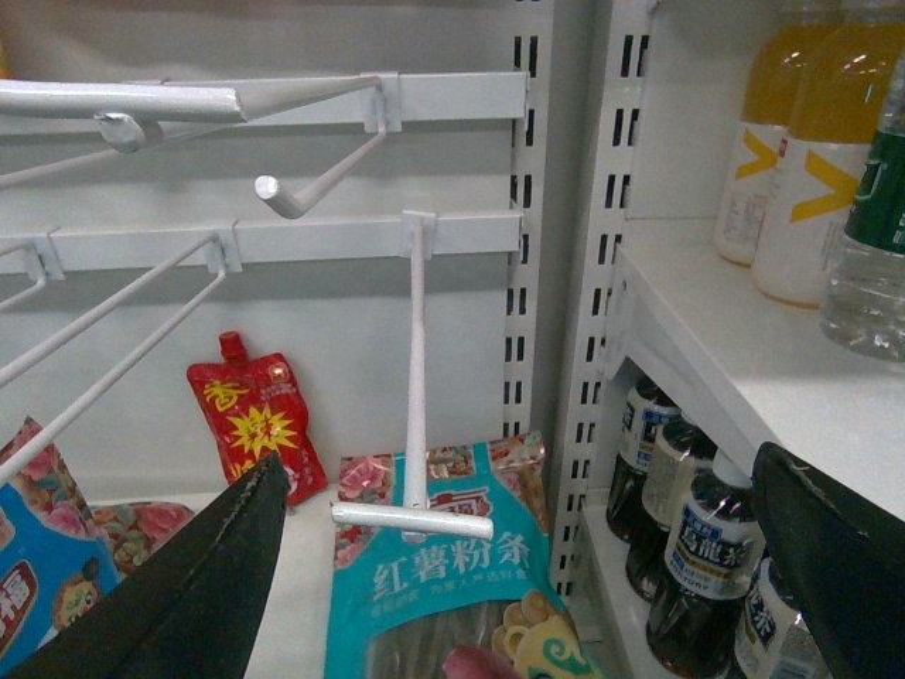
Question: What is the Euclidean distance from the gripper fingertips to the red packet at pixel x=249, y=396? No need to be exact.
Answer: 45 cm.

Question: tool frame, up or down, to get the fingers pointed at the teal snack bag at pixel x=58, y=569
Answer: Down.

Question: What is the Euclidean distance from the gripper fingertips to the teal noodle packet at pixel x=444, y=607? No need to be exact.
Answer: 34 cm.

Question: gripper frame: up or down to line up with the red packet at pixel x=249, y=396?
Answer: Down.

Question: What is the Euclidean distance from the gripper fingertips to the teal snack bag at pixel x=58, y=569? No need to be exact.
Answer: 34 cm.

